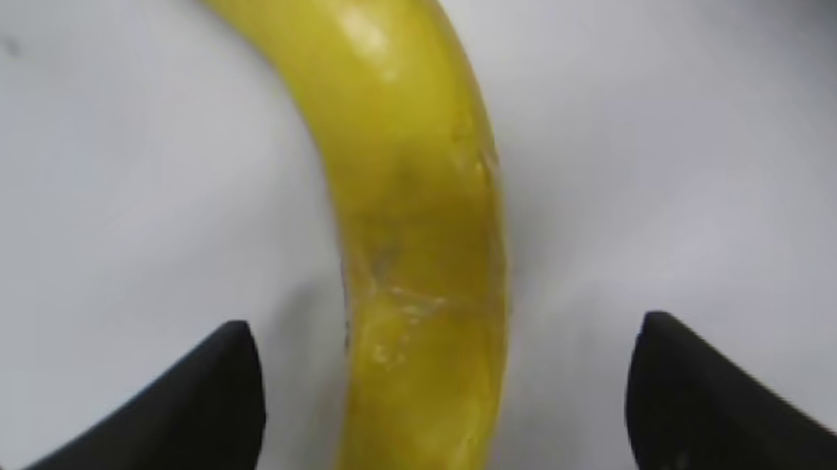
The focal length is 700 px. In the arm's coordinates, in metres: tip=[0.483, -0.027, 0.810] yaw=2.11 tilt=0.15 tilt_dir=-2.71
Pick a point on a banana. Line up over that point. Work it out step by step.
Banana: pixel (414, 243)
Going straight down, the gripper lands at: (449, 355)
Gap right in the picture ≈ -0.006 m
Gap up in the picture ≈ 0.021 m
Picture right, in the arm's axes = (cos(yaw), sin(yaw)) = (cos(2.11), sin(2.11)) = (-0.513, 0.858)
Picture up, in the arm's axes = (-sin(yaw), cos(yaw)) = (-0.858, -0.513)
Move = gap right × picture right + gap up × picture up = -0.006 × (-0.513, 0.858) + 0.021 × (-0.858, -0.513) = (-0.015, -0.016) m
Goal = tip + move = (0.483, -0.027) + (-0.015, -0.016) = (0.468, -0.043) m
Distance to move = √((-0.015)² + (-0.016)²) = 0.022 m
Already lined up (within 0.02 m)? 0.022 ≥ 0.02, so no
